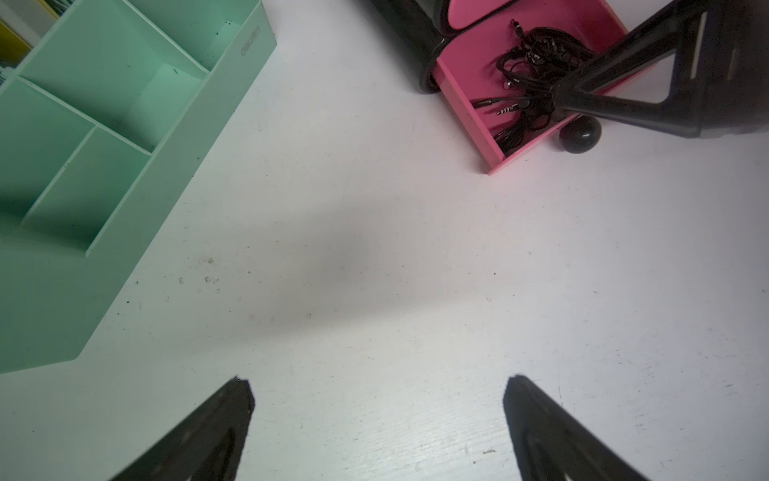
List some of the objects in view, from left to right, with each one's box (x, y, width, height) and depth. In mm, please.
- pink drawer organizer: [433, 0, 195, 175]; 269 mm
- black cable: [472, 20, 124, 135]; 258 mm

